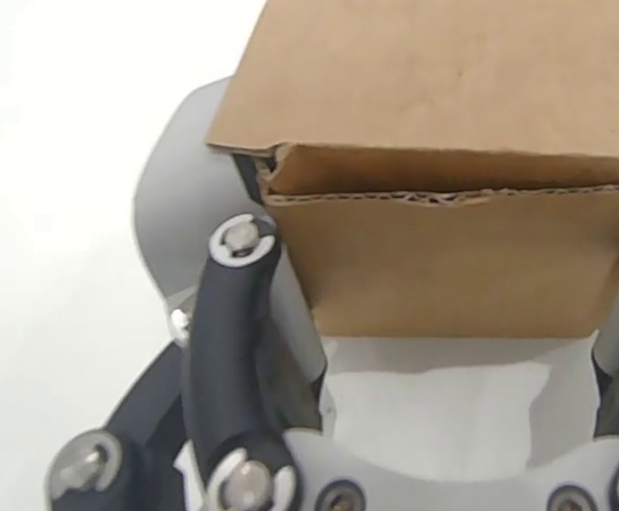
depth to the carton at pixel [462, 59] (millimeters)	95
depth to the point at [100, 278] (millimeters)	185
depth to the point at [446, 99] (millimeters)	91
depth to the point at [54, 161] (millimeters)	208
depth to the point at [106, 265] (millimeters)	187
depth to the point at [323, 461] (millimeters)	71
